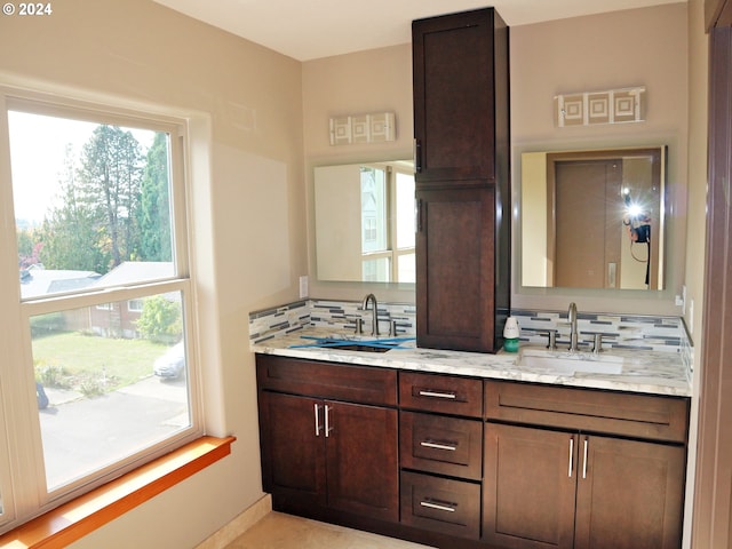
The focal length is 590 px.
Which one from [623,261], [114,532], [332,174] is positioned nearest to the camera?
[114,532]

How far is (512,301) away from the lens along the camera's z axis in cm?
303

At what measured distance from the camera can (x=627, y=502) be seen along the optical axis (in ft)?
7.77

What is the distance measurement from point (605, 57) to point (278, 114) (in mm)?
1665

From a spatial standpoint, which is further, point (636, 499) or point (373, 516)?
point (373, 516)

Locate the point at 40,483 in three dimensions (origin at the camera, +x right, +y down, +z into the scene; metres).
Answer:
(-1.17, 0.75, 2.12)

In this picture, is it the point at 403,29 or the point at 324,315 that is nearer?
the point at 403,29

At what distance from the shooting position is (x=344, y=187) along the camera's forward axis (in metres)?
3.36

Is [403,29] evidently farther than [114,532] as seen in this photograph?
Yes

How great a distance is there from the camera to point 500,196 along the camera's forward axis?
2.79 m

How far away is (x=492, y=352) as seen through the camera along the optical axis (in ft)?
9.09

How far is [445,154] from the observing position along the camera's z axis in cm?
277

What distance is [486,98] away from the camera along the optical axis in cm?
266

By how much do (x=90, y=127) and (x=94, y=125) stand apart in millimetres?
19

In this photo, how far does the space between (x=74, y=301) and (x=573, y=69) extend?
2.42 m

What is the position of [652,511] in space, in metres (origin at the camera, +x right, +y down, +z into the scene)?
(1.13, 0.94, 2.33)

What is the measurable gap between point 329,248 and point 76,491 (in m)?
1.79

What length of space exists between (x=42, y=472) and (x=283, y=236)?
64.8 inches

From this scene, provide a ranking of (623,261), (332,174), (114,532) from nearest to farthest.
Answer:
1. (114,532)
2. (623,261)
3. (332,174)

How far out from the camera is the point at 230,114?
112 inches

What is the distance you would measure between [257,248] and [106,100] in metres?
1.06

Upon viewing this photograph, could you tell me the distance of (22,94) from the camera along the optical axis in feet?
6.70

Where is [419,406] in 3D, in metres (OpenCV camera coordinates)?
(0.24, 0.61, 2.71)
